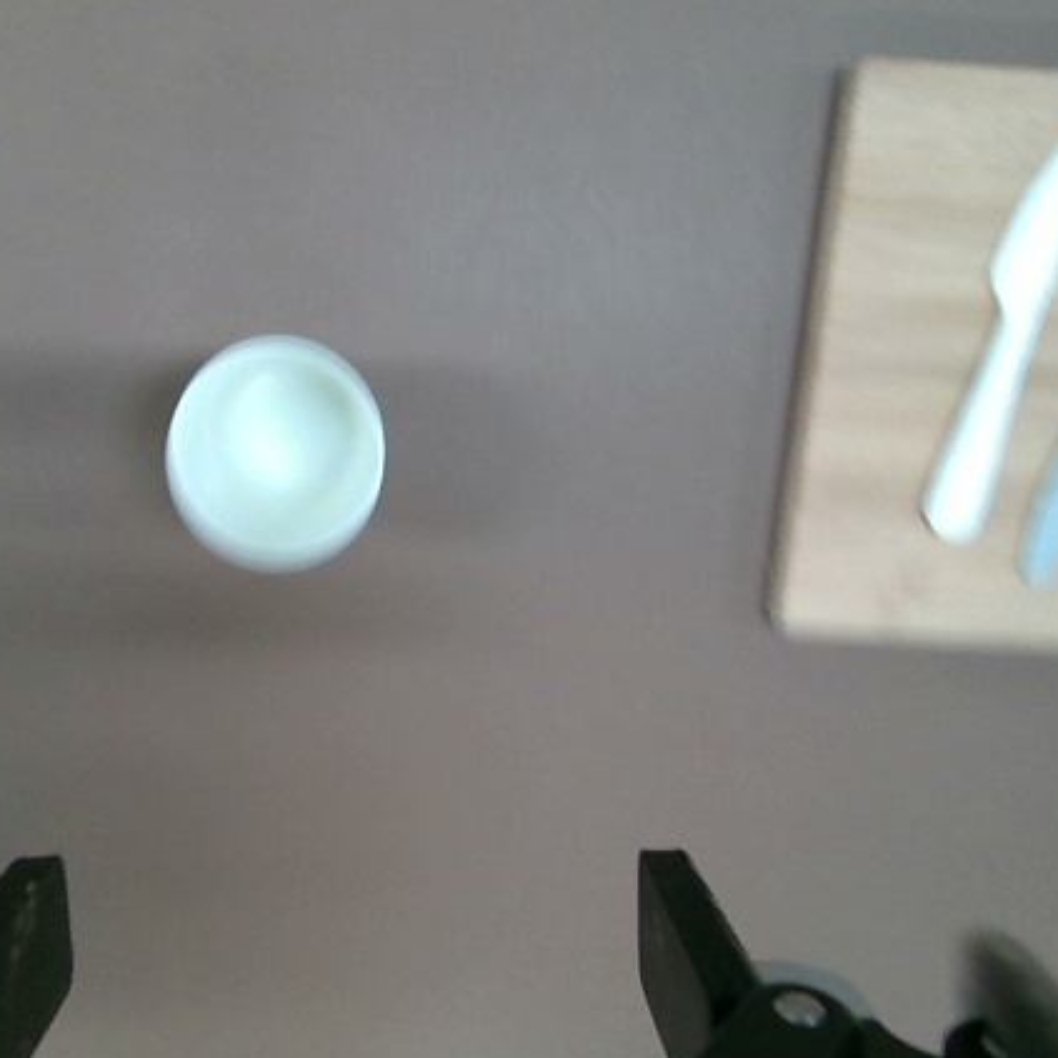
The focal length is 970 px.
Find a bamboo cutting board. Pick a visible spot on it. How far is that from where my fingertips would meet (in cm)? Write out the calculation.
Where the fingertips would meet: pixel (352, 866), depth ≈ 16.4 cm
Bamboo cutting board: pixel (941, 146), depth ≈ 38.5 cm
Ahead = object depth - fingertip depth = 38.5 - 16.4 = 22.1 cm
Right of the fingertips ≈ 22.2 cm
Down from the fingertips ≈ -20.8 cm
Straight-line distance = √(ahead² + right² + down²) = √(22.1² + 22.2² + (-20.8)²) = 37.6 cm
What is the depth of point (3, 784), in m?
0.443
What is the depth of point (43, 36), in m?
0.380
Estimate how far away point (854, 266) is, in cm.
39.5
